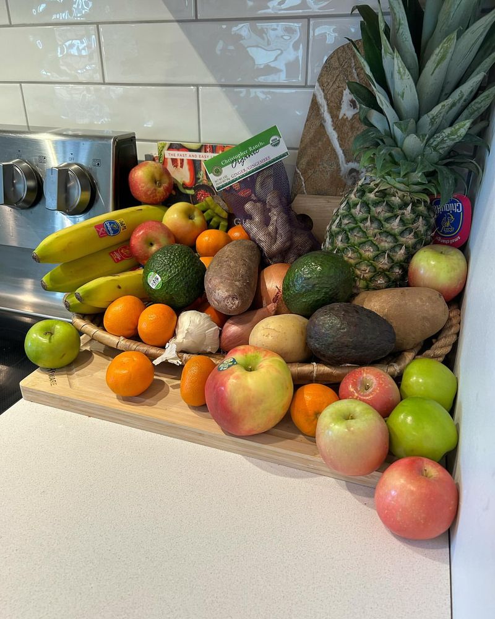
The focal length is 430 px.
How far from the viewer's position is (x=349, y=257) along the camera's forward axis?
2.64 ft

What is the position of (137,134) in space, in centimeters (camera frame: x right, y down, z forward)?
(-28, -45, 112)

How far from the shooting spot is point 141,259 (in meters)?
0.94

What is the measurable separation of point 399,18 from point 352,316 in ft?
1.50

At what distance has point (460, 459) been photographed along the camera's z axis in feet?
1.72

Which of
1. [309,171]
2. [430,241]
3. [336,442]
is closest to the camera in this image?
[336,442]

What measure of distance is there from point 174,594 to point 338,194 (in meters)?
0.81

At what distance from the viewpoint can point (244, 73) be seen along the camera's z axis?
0.97 m

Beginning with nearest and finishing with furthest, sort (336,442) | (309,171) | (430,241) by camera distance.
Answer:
(336,442)
(430,241)
(309,171)

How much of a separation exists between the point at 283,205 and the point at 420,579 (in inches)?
26.9

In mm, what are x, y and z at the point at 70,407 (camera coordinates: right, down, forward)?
(-292, 161, 715)

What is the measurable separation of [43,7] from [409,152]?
959 mm

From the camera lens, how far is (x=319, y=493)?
0.57 metres

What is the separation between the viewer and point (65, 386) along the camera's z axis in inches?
28.7

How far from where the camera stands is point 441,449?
551 mm

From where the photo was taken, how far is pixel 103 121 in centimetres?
114

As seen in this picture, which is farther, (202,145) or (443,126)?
(202,145)

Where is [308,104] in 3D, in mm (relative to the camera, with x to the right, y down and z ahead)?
(133, -447, 951)

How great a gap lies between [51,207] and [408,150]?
0.73 metres

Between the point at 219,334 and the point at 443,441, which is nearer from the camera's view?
the point at 443,441

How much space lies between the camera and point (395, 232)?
772mm

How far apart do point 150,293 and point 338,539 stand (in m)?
0.52
